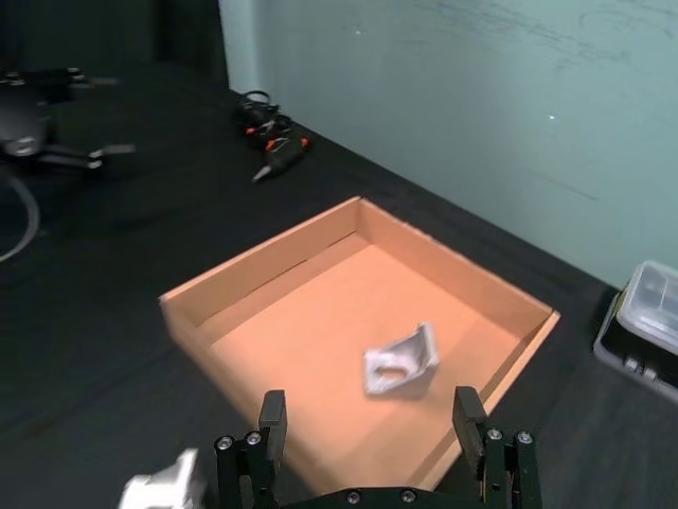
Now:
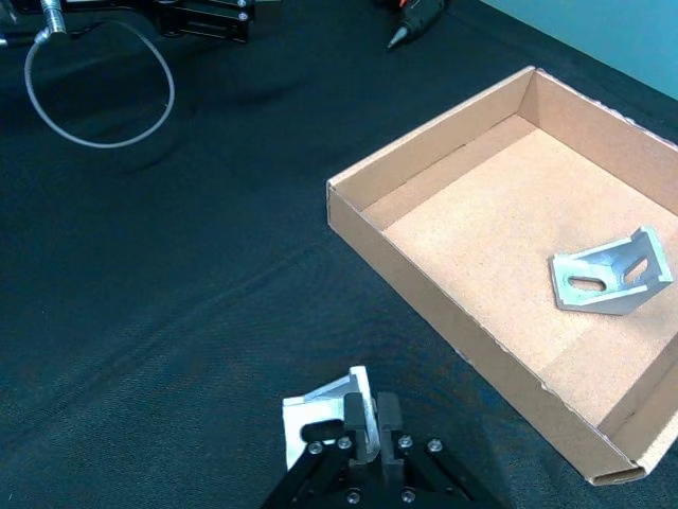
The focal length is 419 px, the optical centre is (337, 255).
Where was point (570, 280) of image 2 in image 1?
[378, 371]
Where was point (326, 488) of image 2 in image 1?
on the gripper
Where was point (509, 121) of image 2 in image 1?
[347, 239]
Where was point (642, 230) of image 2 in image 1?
[422, 323]
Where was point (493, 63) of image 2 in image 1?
[342, 192]
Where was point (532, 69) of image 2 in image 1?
[358, 198]
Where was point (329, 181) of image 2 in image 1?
[160, 297]
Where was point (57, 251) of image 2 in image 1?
out of view
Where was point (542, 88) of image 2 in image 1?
[367, 213]
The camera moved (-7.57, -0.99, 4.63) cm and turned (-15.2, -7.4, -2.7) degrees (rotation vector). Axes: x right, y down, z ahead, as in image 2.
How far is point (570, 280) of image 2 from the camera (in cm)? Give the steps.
In image 1: (378, 371)
Lens distortion: small
With the camera's turn undone = (378, 371) rotated by (15.2, 7.4, 2.7) degrees = (428, 261)
Shift in x = 428 - 570 = -142 px
Pixels from centre = 428 - 337 = 91 px
Depth = (focal length * move right - pixels from centre * move ahead) / shift = (419 * (-7.57) - 91 * 4.63) / (-142) = (-3171.83 - 421.33) / (-142) = -3593.16 / (-142) = 25.3 cm
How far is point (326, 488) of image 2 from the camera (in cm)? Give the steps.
In image 1: it moves with the camera, so can't triangulate
Depth ≈ 11.5 cm
